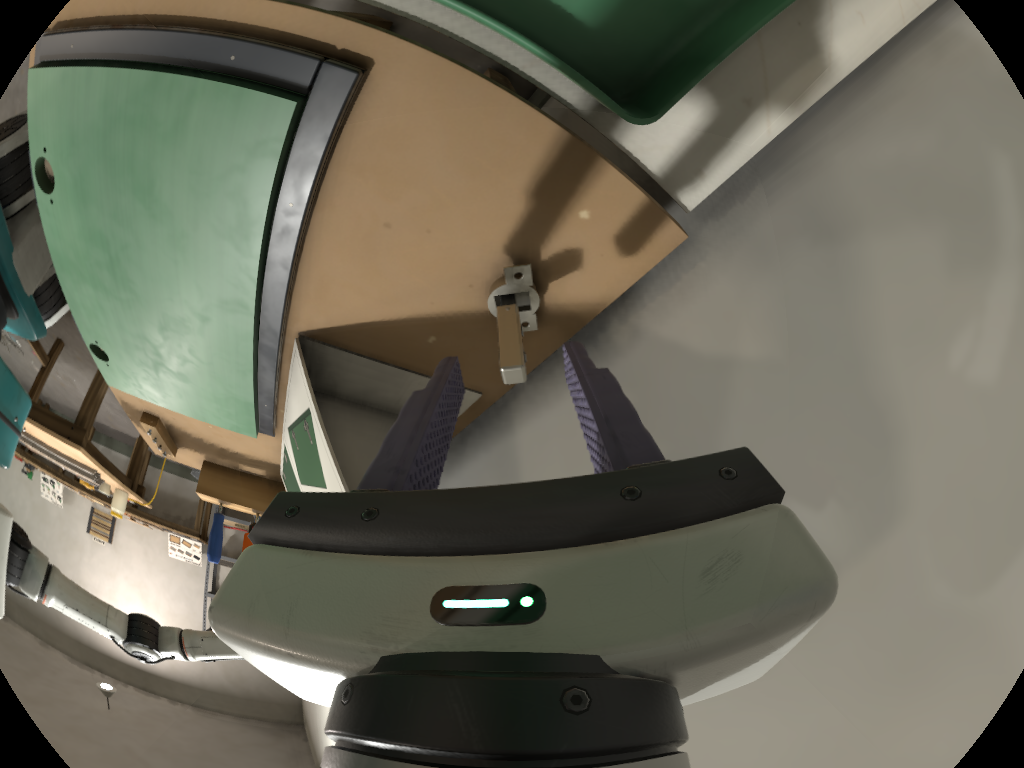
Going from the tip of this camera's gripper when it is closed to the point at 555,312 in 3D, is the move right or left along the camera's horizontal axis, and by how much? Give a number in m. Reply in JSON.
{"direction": "right", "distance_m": 0.034}

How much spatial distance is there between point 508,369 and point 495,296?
2.76 inches

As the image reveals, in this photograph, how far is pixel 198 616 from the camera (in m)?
2.084

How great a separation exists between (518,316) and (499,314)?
0.042 feet

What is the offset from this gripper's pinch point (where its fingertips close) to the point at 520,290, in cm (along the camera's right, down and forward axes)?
(0.5, -5.5, 3.0)

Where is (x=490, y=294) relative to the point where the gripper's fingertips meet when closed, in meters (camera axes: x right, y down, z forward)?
(-0.015, -0.052, 0.031)

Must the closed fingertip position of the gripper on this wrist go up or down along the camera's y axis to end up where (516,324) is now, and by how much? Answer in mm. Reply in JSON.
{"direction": "up", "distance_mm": 28}

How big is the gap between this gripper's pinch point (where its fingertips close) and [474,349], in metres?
0.106

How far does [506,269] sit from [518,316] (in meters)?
0.032

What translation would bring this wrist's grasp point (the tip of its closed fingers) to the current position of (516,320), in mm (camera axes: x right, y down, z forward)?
(2, -31, 17)

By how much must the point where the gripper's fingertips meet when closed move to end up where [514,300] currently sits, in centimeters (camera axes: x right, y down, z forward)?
(0.1, -4.8, 3.2)

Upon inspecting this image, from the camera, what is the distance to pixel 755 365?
17.5 cm

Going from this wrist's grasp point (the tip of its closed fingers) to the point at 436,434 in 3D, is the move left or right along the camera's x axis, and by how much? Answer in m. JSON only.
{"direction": "left", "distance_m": 0.031}

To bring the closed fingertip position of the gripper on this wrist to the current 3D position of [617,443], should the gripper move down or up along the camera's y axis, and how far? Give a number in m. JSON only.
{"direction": "down", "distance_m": 0.028}

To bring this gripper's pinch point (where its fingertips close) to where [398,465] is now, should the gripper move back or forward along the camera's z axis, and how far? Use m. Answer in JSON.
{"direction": "back", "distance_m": 0.100}

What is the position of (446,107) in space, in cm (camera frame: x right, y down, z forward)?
(-3.4, -14.3, 14.1)

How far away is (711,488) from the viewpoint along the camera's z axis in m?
0.065

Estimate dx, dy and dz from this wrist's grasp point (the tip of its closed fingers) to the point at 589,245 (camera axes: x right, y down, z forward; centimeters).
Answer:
(5.2, -8.4, 1.5)

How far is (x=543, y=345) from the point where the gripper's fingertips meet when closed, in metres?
0.107

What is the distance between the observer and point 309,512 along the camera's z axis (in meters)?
0.074
